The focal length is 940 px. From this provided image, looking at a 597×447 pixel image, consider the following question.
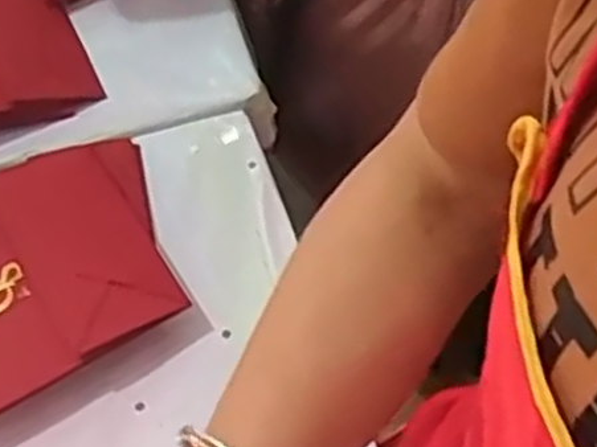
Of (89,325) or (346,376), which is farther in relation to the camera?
(89,325)

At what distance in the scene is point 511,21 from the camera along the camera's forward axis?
290 millimetres

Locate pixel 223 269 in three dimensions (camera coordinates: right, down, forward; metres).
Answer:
(-0.046, 0.028, 0.578)

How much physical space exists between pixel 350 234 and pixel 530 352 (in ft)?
0.494

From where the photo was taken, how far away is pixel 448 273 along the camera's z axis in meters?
0.353

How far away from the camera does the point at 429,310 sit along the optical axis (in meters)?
0.351

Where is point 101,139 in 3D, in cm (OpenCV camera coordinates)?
(-13.6, -5.8, 65.0)

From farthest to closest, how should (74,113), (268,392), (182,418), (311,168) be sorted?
1. (311,168)
2. (74,113)
3. (182,418)
4. (268,392)

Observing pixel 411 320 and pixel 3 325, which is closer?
pixel 411 320

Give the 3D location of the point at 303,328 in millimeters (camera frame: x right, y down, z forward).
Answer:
(2, 38, 342)

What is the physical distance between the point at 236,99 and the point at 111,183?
0.111m

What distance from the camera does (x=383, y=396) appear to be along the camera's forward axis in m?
0.348

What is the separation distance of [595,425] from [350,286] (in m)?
0.157

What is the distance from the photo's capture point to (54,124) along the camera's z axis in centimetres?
66.0

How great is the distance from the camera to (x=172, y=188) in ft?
2.037

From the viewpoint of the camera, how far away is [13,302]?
54.3cm

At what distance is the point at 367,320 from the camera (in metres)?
0.341

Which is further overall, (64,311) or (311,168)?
(311,168)

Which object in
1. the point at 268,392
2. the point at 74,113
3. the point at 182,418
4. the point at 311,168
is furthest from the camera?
the point at 311,168

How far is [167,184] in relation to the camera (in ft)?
2.039

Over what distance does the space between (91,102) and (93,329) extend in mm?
217

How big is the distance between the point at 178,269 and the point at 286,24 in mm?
309

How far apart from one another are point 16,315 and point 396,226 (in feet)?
0.910
